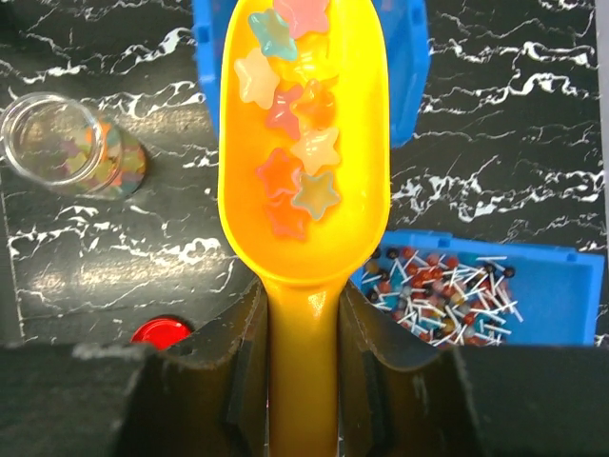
### Does the point at [44, 60] lie beyond 86 centimeters of the camera?
no

### camera distance: the point at [46, 322] less than the point at [85, 140]?
no

### How far into the scene is the point at [44, 120], counting from the camera (cm)? A rough figure will do. Number only.
25

### Estimate the camera's range to the point at [343, 401]. Use cm. A rough figure will do. Number only.
11

